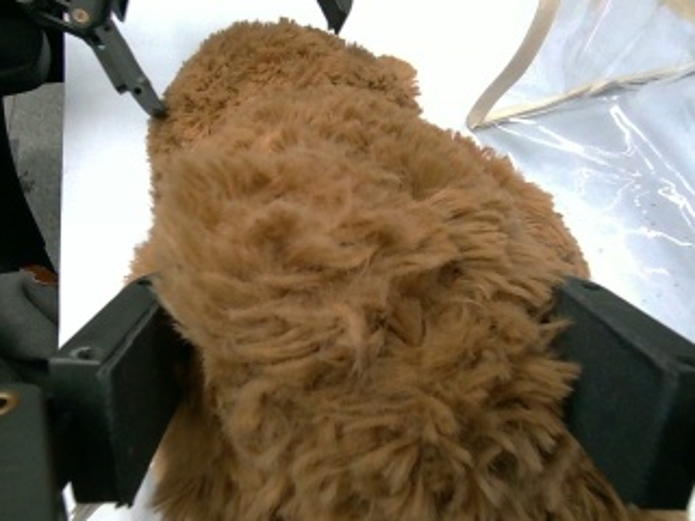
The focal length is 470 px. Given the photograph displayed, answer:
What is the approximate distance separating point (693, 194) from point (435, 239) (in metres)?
0.294

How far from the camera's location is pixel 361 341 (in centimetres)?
7.1

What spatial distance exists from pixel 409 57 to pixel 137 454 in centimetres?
38.4

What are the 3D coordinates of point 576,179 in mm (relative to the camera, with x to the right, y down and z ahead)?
(144, -52, 310)

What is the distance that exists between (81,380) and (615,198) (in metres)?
0.315

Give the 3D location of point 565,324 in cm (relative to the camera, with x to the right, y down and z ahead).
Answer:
(3.8, 1.1, 8.4)

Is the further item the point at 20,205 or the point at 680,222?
the point at 20,205

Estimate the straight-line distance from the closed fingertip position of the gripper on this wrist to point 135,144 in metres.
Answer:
0.286

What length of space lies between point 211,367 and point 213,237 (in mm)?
21

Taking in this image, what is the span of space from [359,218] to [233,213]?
0.84 inches

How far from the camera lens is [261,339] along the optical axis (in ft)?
0.235

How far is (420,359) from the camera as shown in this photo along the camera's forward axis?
0.074m

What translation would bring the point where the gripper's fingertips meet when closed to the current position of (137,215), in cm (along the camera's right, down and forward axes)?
(-13.6, -3.5, 18.3)

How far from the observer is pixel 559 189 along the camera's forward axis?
0.304 m

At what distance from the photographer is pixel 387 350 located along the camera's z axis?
2.92 inches

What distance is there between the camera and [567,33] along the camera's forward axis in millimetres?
404

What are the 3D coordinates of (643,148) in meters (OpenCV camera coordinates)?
(0.194, -0.074, 0.324)

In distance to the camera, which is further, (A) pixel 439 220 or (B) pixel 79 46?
(B) pixel 79 46

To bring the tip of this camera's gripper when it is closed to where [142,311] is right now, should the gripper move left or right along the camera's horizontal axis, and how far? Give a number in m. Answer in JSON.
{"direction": "left", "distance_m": 0.035}

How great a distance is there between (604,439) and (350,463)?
41 mm

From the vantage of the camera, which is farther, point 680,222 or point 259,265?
point 680,222

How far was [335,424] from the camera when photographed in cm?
6.9

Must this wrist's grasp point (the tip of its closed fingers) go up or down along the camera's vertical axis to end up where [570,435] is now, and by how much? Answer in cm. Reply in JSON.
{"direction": "down", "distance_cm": 2.3}

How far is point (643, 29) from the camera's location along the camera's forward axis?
404 millimetres

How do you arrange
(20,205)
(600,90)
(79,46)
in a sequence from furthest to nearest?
(20,205) > (79,46) > (600,90)

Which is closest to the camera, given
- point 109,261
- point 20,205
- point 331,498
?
point 331,498

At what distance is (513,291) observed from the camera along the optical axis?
3.31 inches
